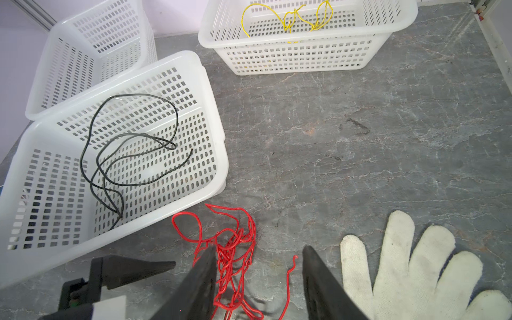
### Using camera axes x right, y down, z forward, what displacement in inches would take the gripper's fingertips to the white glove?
7.1, 4.3, 4.7

